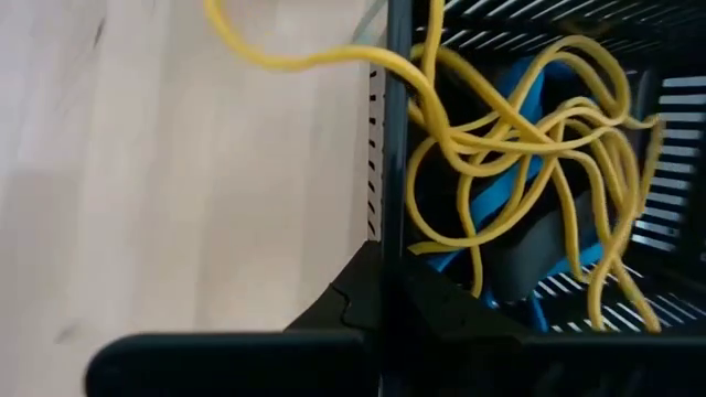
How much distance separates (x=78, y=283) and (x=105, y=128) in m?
0.13

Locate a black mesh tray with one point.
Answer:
(394, 143)

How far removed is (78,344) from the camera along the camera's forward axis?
0.28 metres

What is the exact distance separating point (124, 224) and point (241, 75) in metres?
0.17

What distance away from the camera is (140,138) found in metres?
0.31

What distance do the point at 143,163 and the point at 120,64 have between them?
0.288ft

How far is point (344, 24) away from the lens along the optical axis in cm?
38.5

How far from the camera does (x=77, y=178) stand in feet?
0.94

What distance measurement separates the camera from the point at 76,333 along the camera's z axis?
0.28m

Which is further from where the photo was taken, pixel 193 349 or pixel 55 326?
pixel 55 326

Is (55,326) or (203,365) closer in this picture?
(203,365)

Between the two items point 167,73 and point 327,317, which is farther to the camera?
point 167,73

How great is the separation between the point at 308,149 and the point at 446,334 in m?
0.32

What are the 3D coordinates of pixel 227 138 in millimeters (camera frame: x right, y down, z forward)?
(-115, -55, 333)

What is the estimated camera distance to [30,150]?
0.912 feet

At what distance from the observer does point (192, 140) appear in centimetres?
32.2

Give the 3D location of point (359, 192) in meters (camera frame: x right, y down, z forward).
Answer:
(0.008, -0.005, 0.377)

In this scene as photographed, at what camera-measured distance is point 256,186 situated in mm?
340
